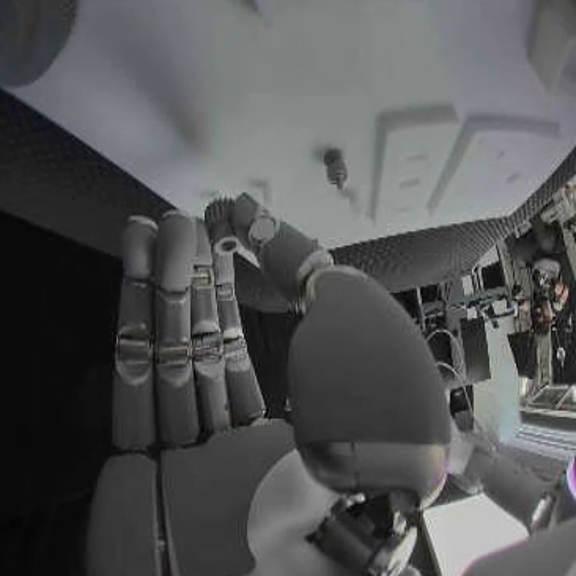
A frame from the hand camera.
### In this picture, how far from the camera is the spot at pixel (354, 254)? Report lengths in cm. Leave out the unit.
31.6

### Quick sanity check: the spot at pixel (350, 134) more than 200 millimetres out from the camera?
no

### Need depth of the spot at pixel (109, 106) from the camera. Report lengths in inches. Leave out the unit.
2.7

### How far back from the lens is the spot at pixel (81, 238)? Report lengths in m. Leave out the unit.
0.161

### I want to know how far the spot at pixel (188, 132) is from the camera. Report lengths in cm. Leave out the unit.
10.2

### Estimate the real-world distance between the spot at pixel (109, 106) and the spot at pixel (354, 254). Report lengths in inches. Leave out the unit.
12.4

